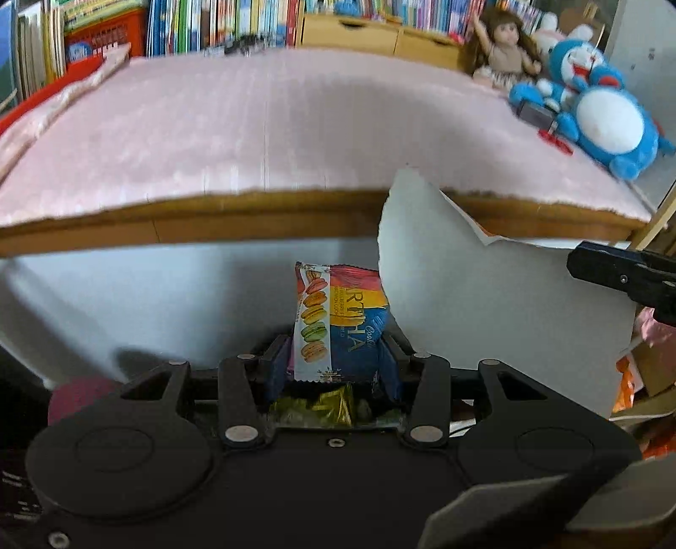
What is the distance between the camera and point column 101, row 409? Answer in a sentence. The depth is 5.6 cm.
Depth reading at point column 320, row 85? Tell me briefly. 38.5 cm, roughly.
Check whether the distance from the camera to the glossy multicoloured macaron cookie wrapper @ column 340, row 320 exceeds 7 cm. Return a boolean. True
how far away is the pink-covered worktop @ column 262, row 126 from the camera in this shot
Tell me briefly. Roughly 27.7 cm.
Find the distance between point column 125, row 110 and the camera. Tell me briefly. Looks like 29.8 cm.
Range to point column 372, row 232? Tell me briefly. Depth: 29.6 cm.
